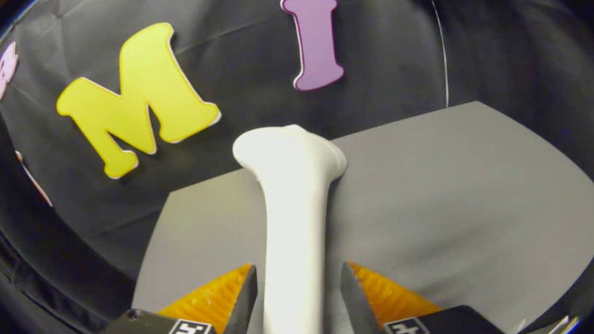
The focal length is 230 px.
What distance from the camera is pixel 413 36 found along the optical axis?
0.450 m

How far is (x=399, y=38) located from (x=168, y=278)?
2.329ft

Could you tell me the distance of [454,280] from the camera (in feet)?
0.334

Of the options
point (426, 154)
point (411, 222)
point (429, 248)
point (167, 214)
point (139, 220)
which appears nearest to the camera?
point (429, 248)

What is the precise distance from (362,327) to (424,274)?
0.064 meters

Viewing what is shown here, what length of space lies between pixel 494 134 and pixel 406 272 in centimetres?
22.7

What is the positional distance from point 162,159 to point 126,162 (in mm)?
101

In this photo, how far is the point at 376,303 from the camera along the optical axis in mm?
85

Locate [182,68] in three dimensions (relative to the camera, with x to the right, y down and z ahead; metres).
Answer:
(-0.245, -0.246, 0.407)

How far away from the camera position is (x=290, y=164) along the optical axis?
16.9 cm

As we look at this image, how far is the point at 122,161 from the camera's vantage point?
1.444ft

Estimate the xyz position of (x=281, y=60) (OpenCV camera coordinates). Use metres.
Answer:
(-0.037, -0.289, 0.490)

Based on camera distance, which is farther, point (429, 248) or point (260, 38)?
point (260, 38)

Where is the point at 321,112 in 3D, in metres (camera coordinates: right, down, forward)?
(0.067, -0.171, 0.614)

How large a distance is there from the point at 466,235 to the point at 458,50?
0.556 m

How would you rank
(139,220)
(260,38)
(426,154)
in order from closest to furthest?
(426,154) → (260,38) → (139,220)

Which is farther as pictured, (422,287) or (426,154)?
(426,154)

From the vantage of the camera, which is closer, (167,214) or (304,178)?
(304,178)

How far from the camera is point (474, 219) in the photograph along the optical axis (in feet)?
0.434

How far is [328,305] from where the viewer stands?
0.396 feet

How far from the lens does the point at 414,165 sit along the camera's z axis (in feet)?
0.677

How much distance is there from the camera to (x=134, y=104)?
388 mm

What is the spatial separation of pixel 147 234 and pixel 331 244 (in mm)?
668
